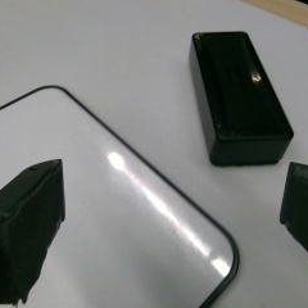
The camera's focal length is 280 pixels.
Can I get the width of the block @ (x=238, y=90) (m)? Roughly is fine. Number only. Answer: 0.05
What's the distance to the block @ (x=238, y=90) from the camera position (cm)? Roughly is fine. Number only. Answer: 19
